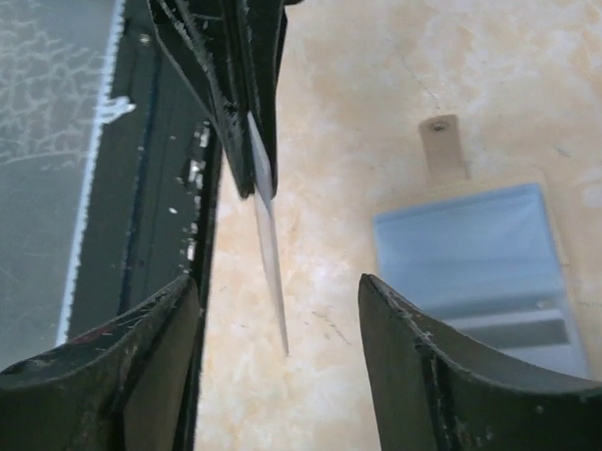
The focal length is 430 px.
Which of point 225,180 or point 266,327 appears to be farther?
point 225,180

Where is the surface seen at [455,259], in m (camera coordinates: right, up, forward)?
(0.089, -0.020, 0.251)

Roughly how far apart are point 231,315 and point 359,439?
11.8 centimetres

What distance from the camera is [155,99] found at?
37.5 centimetres

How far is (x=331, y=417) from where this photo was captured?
26.8 cm

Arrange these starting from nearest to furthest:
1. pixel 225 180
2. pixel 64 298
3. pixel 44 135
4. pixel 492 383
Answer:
pixel 492 383 → pixel 225 180 → pixel 64 298 → pixel 44 135

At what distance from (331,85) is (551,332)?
212 mm

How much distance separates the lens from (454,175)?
0.271m

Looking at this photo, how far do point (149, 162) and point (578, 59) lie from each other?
31.5 centimetres

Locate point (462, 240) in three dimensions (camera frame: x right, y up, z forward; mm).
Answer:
(93, -9, 251)

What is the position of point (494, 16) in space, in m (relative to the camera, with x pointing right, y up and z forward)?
(0.126, 0.136, 0.282)

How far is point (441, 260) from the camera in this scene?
253 millimetres

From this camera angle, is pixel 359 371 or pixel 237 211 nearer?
pixel 359 371

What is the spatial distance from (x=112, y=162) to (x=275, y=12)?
1.002ft

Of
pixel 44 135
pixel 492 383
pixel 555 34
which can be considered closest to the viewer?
pixel 492 383

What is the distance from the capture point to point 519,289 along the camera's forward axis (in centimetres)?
23.7

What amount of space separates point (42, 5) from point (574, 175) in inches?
21.40

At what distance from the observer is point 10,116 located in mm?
448

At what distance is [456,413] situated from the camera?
69mm

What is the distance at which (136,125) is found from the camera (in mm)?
376

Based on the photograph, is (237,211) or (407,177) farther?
(237,211)

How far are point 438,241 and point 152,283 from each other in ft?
0.715

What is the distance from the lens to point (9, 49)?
0.475 metres
